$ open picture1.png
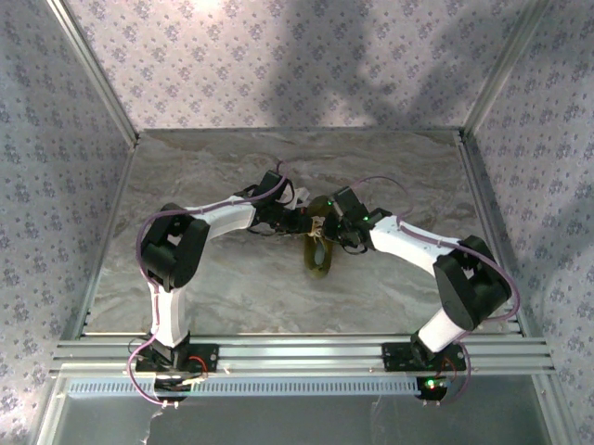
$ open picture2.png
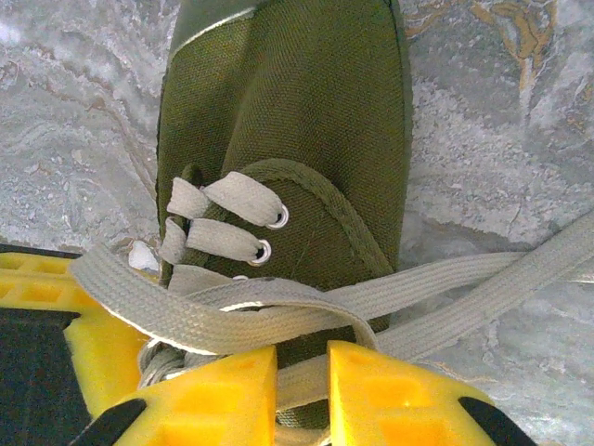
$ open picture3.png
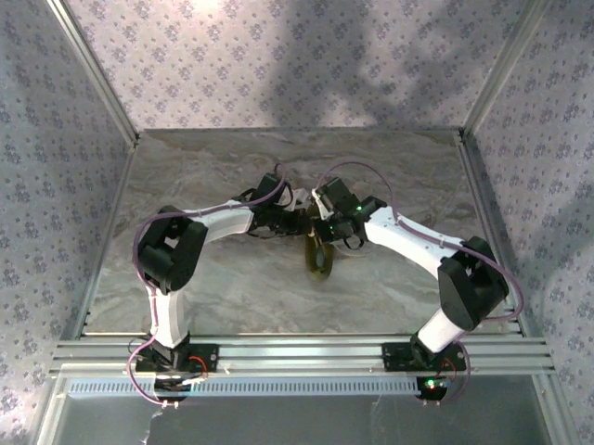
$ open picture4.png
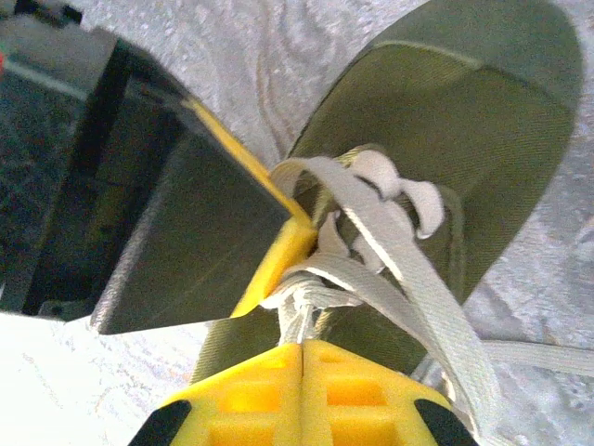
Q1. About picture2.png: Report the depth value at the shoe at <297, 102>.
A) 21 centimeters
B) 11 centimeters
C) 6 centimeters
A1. B)

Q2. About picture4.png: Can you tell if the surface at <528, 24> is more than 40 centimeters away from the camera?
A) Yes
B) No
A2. B)

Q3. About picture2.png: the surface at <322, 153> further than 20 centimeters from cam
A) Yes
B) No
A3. B)

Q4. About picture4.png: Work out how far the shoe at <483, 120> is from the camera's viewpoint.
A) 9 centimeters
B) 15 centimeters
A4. B)

